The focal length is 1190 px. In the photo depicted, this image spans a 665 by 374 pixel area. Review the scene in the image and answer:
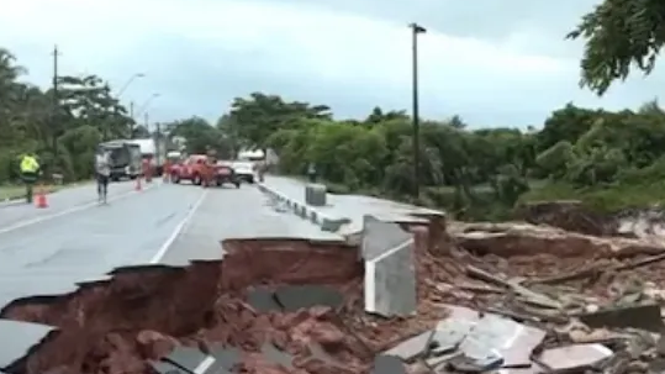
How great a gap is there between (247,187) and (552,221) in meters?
16.0

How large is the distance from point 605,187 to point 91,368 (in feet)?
153

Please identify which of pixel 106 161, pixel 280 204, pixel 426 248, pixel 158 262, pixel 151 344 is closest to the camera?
pixel 151 344

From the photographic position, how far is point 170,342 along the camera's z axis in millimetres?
13058

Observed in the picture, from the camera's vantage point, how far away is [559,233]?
107ft

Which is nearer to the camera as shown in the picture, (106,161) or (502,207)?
(106,161)

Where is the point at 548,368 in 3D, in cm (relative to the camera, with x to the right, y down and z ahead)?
(252, 212, 1382)

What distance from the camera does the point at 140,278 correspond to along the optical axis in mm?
14687

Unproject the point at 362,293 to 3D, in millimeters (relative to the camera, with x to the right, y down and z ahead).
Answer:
(418, 1494, 16761)

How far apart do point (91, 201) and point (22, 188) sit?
22.7 metres

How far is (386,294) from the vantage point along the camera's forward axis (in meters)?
16.2

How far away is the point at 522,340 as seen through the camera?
15084 millimetres

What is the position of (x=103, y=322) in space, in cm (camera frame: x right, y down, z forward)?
(-247, 146, 1298)

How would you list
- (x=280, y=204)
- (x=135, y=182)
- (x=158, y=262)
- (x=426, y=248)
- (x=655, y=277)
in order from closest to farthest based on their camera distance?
(x=158, y=262)
(x=426, y=248)
(x=655, y=277)
(x=280, y=204)
(x=135, y=182)

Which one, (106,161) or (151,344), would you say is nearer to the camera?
(151,344)

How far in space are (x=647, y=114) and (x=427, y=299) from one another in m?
48.3

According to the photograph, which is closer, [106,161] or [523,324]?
[523,324]

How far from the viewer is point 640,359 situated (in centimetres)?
1382

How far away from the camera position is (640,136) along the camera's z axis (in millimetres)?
60091

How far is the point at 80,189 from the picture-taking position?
61472 mm

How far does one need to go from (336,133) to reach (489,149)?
10157mm

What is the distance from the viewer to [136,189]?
5493 centimetres

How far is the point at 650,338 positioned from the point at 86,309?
23.1 ft
